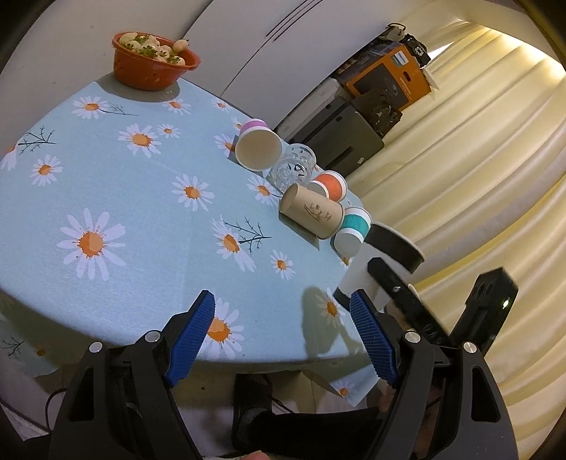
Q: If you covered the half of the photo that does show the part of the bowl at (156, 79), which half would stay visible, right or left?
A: right
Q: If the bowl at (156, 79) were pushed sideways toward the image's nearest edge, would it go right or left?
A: left
